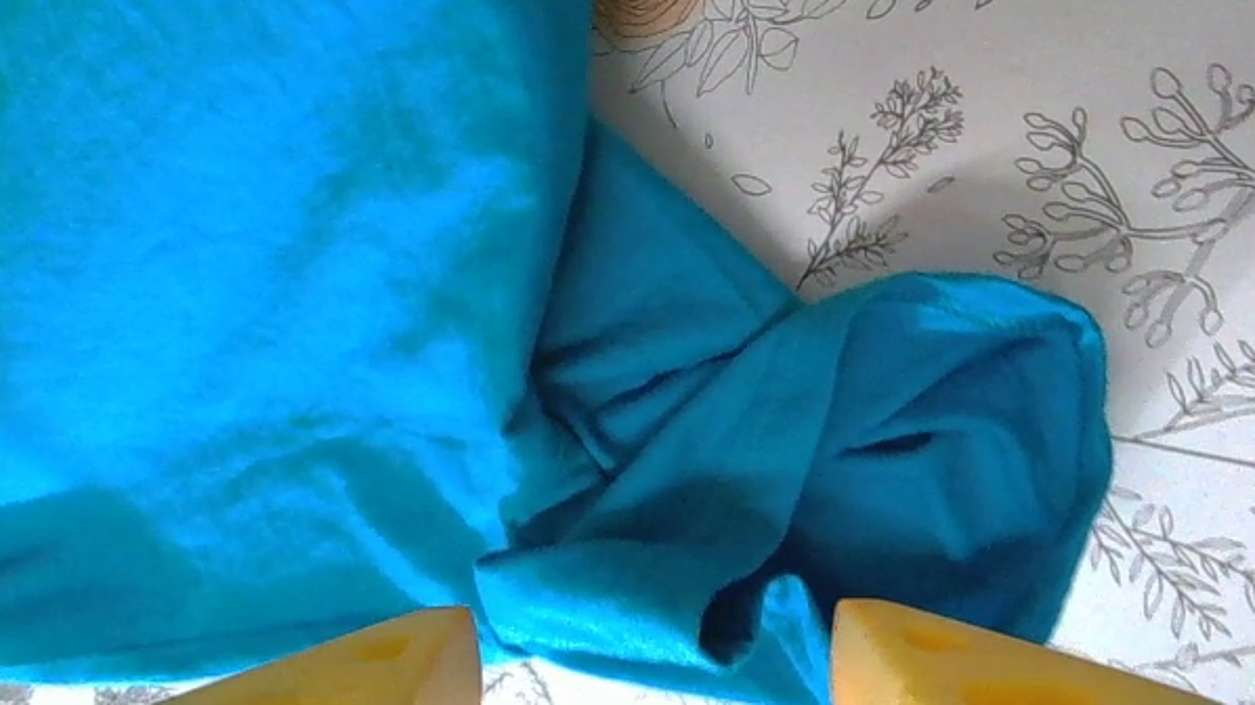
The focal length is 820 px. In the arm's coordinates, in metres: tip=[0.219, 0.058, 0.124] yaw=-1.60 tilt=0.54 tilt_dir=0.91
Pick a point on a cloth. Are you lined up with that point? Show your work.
Cloth: pixel (242, 206)
Where the gripper would land: (842, 438)
Error right in the picture ≈ -0.160 m
Error up in the picture ≈ 0.054 m
Picture right, in the arm's axes = (cos(yaw), sin(yaw)) = (cos(-1.60), sin(-1.60)) = (-0.029, -1.000)
Picture up, in the arm's axes = (-sin(yaw), cos(yaw)) = (1.000, -0.029)
Move = error right * picture right + error up * picture up = -0.160 * (-0.029, -1.000) + 0.054 * (1.000, -0.029) = (0.059, 0.158) m
New position = tip + move = (0.219, 0.058) + (0.059, 0.158) = (0.278, 0.216) m
Distance to move = sqrt(0.059^2 + 0.158^2) = 0.169 m
Lined up (within 0.02 m)? 0.169 >= 0.02, so no
